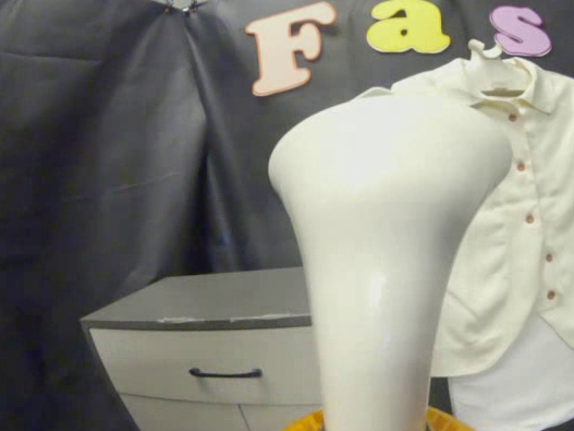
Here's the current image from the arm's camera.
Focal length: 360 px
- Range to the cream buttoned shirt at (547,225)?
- About 48.0 centimeters
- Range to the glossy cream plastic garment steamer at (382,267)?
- About 9.6 centimeters
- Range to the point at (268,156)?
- About 96.7 centimeters
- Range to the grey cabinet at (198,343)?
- About 47.4 centimeters
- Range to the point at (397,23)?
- About 83.1 centimeters
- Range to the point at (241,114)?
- About 96.4 centimeters
